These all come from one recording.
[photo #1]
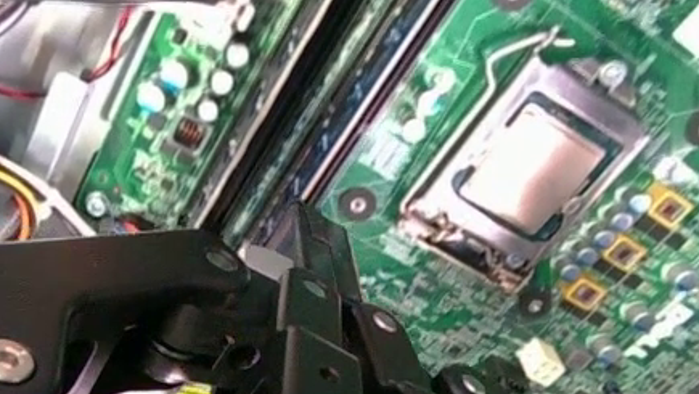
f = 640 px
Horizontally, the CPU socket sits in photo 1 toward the right.
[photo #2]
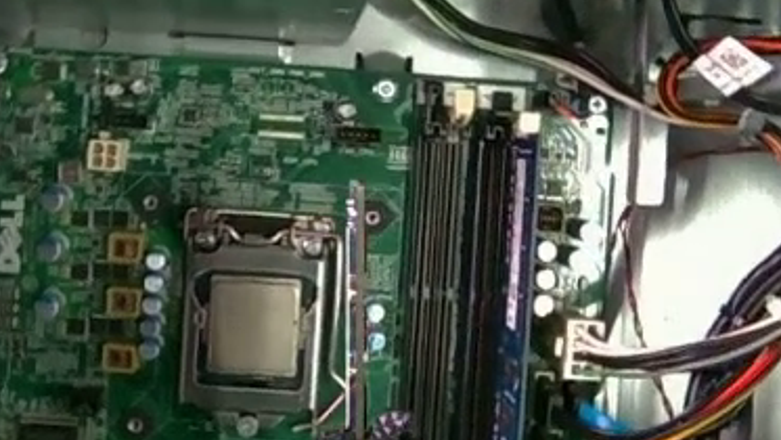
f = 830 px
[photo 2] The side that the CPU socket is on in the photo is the left.
